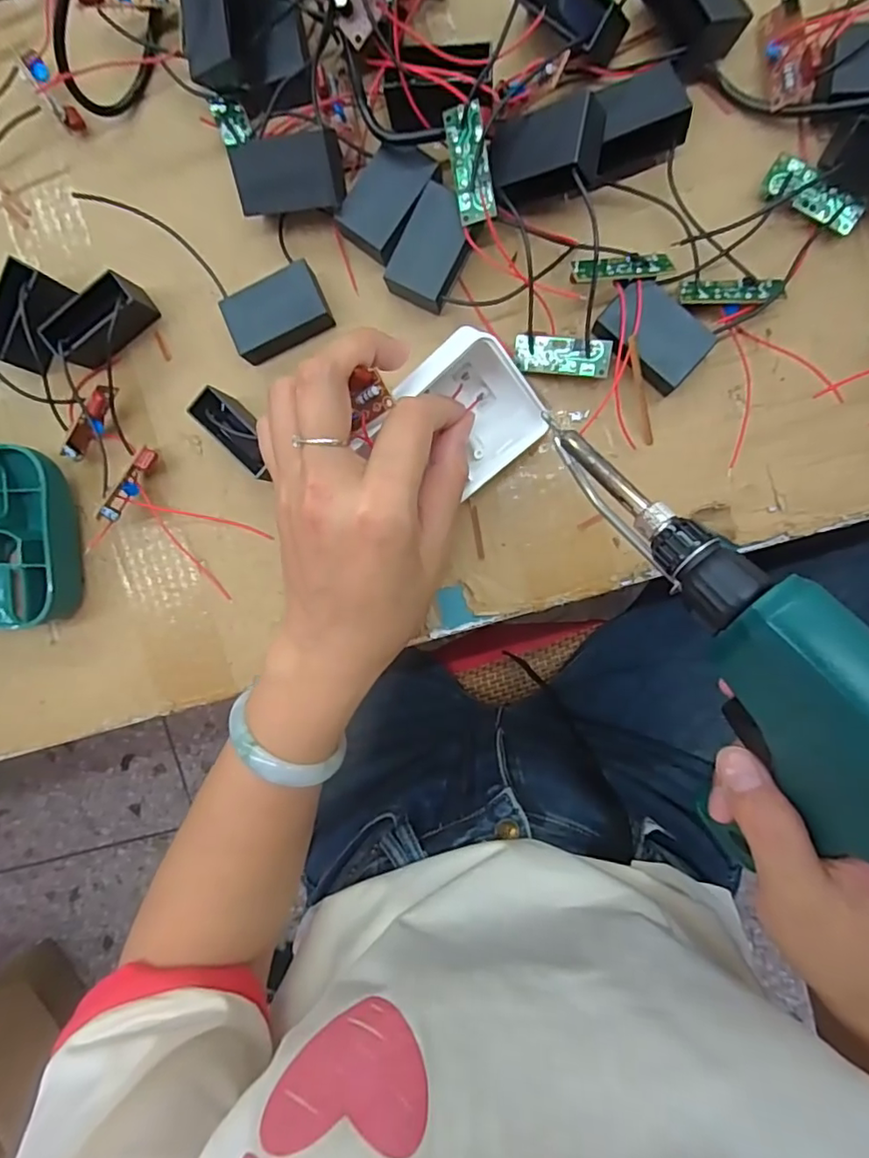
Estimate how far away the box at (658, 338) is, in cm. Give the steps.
Endpoints: (615, 298), (695, 369)
True size ≈ 5.0 cm
Size in the image = sqrt((695 - 615)^2 + (369 - 298)^2) = 107 px
Focal length ≈ 570 px
Distance = focal length * true size / size in the image = 570 * 5.0 / 107 = 26.6 cm
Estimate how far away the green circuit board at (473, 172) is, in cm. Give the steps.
Endpoints: (460, 104), (478, 224)
True size ≈ 5.3 cm
Size in the image = sqrt((478 - 460)^2 + (224 - 104)^2) = 121 px
Distance = focal length * true size / size in the image = 570 * 5.3 / 121 = 25.0 cm
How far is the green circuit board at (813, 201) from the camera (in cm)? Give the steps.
Endpoints: (767, 172), (862, 217)
True size ≈ 4.7 cm
Size in the image = sqrt((862 - 767)^2 + (217 - 172)^2) = 105 px
Distance = focal length * true size / size in the image = 570 * 4.7 / 105 = 25.5 cm
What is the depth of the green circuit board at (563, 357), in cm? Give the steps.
Endpoints: (514, 354), (611, 359)
True size ≈ 4.6 cm
Size in the image = sqrt((611 - 514)^2 + (359 - 354)^2) = 97 px
Distance = focal length * true size / size in the image = 570 * 4.6 / 97 = 27.0 cm
